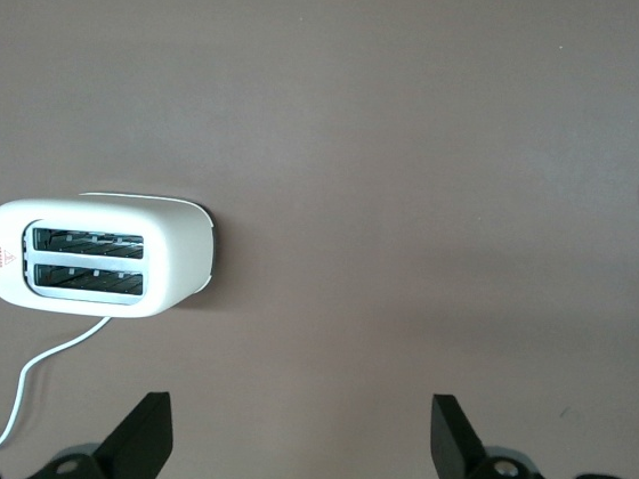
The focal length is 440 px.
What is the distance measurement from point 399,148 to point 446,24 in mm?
171

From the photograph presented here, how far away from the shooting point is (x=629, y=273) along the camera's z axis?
0.603 meters

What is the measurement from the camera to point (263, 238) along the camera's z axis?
0.638 meters

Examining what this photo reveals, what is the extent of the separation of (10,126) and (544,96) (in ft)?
2.459

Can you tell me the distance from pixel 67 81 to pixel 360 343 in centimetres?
56.0

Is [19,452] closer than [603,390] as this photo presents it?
No

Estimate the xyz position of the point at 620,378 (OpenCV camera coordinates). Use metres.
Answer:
(0.436, 0.201, 0.620)

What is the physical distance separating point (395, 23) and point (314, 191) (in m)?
0.246

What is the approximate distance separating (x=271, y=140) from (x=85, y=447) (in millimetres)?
569

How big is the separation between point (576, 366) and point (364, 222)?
1.223 ft

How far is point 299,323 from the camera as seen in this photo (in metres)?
0.649

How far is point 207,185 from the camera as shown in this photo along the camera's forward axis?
0.636 meters

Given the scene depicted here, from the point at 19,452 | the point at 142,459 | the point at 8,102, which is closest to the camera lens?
the point at 142,459

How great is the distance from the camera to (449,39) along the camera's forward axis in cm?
58.7

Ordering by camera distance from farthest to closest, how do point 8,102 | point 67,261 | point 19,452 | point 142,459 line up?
point 19,452 → point 8,102 → point 67,261 → point 142,459

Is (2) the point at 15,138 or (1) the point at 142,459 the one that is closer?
(1) the point at 142,459

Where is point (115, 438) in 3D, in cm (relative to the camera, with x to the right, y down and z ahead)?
(-5.6, 5.5, 12.0)

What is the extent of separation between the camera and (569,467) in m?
0.641

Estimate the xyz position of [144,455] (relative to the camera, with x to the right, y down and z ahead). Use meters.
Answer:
(-0.052, 0.064, 0.129)

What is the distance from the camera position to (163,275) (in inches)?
19.97

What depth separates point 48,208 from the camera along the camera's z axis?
503 millimetres

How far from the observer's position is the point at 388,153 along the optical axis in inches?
24.03
